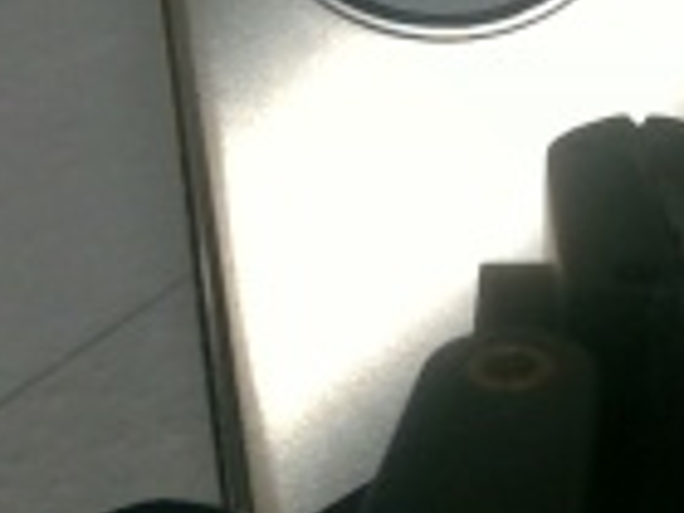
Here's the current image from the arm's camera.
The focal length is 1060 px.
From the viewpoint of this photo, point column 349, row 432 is 13.5 cm away.
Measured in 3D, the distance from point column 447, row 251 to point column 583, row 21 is 3.8 cm.
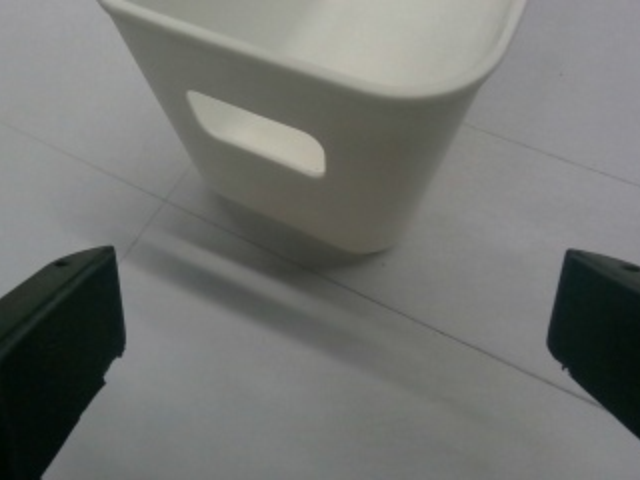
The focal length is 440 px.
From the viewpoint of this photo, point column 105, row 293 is 8.2 cm away.
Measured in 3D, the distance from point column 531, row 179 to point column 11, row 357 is 19.0 cm.
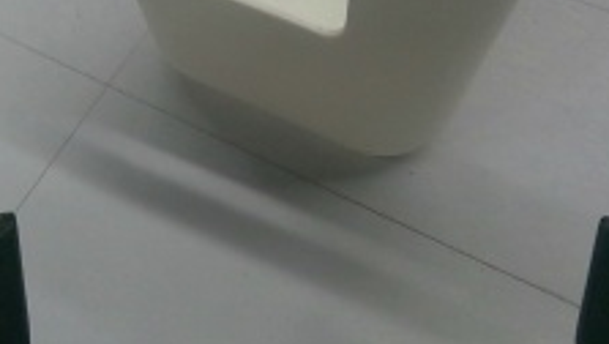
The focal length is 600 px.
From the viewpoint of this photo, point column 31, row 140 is 17.3 cm away.
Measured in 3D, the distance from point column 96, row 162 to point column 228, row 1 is 7.1 cm.
